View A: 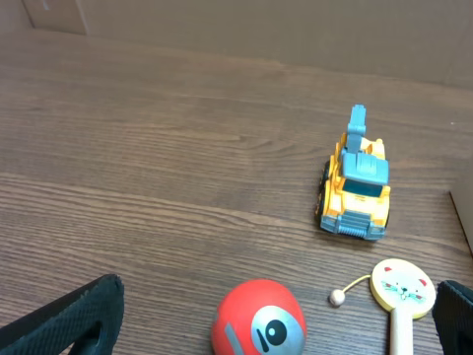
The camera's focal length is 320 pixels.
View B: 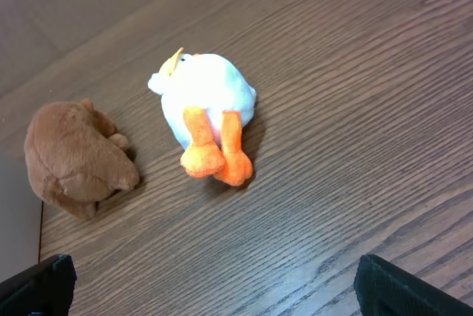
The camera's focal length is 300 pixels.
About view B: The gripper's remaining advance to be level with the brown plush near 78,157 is 6 inches.
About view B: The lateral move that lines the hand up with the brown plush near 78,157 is 4 inches left.
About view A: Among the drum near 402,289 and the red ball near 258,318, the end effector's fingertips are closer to the red ball.
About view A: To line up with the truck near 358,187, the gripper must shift right.
